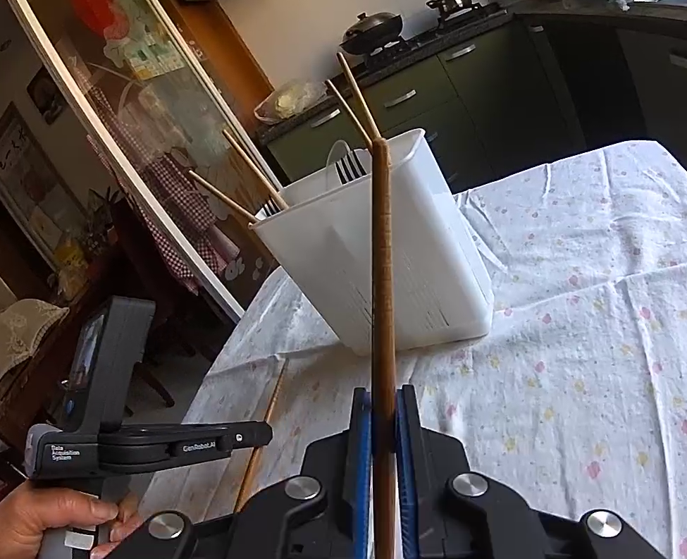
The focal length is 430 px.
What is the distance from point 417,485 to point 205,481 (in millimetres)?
360

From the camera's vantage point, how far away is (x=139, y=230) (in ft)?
5.491

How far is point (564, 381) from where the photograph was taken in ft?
0.824

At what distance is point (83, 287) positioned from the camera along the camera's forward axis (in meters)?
1.974

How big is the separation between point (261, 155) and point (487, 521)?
2038 millimetres

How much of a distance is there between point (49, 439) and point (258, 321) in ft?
1.325

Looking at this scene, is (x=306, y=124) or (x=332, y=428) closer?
(x=332, y=428)

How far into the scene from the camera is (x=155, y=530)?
65 mm

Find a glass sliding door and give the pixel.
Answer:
[113,102]

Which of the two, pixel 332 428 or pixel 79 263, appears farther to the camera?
pixel 79 263

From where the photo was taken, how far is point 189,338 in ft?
6.480

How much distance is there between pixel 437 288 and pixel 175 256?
144.5 centimetres

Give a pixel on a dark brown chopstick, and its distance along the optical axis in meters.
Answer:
[382, 257], 0.130 meters

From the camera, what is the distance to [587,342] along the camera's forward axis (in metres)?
0.263

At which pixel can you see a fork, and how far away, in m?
(350, 166), 0.315 m

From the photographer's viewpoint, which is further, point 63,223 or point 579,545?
point 63,223

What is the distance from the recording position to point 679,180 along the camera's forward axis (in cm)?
32.2

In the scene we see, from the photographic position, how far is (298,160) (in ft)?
6.431

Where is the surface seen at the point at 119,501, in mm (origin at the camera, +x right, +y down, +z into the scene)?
(-139, 131, 213)

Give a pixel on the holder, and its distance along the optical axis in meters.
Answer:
(430, 264), 0.295 meters

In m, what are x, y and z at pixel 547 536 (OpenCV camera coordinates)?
(0.038, 0.048, 0.065)
